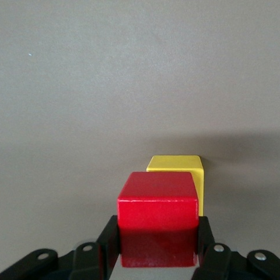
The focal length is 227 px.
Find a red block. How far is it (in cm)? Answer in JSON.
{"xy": [158, 215], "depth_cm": 13.8}
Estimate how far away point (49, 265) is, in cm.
10.2
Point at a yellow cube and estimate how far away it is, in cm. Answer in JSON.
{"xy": [177, 167], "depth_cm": 19.8}
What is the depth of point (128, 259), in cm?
14.2
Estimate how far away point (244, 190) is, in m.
0.247
